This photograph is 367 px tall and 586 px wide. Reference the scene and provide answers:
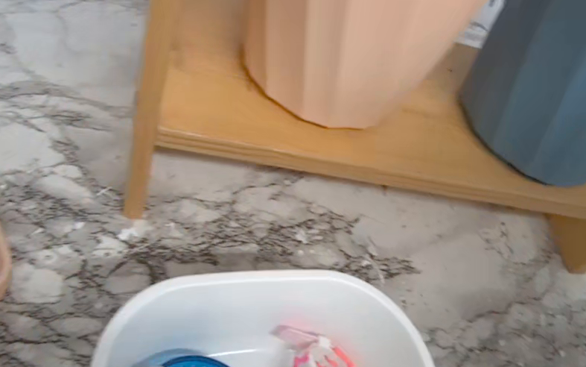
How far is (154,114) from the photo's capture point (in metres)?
0.258

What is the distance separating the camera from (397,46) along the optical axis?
260 millimetres

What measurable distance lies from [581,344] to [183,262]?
298mm

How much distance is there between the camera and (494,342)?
35.8cm

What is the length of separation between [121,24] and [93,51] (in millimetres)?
43

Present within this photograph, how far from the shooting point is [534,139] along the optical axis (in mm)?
330

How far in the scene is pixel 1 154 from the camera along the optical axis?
30.9 centimetres

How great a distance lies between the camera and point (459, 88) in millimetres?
393

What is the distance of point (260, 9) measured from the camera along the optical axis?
0.276 metres

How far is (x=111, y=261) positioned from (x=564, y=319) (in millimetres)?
334

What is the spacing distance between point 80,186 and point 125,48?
5.57 inches

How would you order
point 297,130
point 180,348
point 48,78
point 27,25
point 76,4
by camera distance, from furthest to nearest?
point 76,4, point 27,25, point 48,78, point 297,130, point 180,348

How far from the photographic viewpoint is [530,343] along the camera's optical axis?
0.369 meters

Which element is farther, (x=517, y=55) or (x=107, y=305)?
(x=517, y=55)

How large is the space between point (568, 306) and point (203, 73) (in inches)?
12.68

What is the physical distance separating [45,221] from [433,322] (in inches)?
10.40

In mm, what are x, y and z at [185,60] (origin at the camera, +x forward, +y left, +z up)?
(304, 66, 68)

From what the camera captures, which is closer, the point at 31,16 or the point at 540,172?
the point at 540,172

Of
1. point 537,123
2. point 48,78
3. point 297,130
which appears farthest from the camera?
point 48,78

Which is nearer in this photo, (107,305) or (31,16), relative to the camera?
(107,305)

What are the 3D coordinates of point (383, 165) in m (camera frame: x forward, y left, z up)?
(0.311, -0.052, 0.008)

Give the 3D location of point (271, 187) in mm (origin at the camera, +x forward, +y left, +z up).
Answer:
(375, 18, -5)

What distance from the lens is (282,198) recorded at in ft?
1.219
